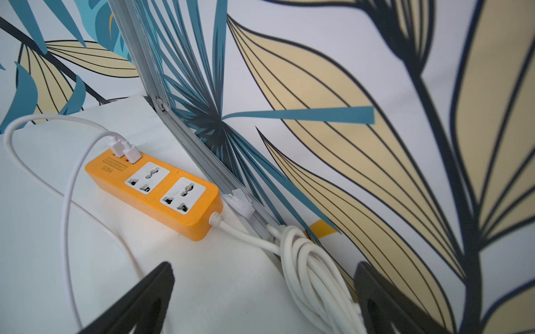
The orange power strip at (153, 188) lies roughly 152 mm from the fingertips.
